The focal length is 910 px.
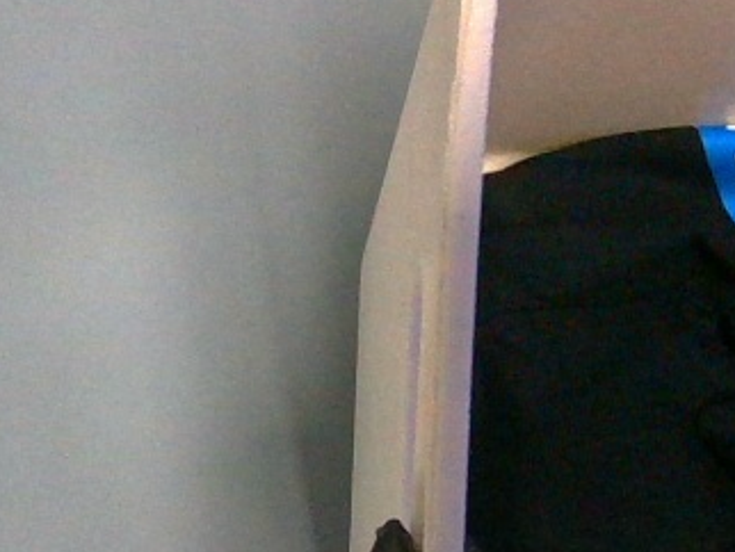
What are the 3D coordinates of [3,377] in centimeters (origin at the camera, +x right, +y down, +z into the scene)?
(-12.1, 3.4, 29.5)

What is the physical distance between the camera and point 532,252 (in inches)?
11.18

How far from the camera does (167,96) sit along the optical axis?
13.16 inches

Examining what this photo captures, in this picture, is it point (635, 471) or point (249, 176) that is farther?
point (249, 176)

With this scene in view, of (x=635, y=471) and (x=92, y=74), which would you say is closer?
(x=635, y=471)

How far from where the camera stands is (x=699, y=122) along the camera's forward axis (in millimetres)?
294

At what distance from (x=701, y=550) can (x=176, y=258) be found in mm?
191

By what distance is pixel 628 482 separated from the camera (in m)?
0.27

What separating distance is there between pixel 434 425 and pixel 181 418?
0.23 meters

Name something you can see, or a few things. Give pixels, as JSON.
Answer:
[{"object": "wall", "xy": [450, 279]}]

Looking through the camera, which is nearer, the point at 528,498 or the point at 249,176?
the point at 528,498

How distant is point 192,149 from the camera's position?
0.33 metres

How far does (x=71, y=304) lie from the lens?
306 mm

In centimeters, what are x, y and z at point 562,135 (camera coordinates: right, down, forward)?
(6.1, -4.3, 29.5)

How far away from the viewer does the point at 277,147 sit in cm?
32.9

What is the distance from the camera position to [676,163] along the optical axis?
0.973 feet

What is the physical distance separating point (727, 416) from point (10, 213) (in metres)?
0.24

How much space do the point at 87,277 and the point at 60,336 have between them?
0.02 m
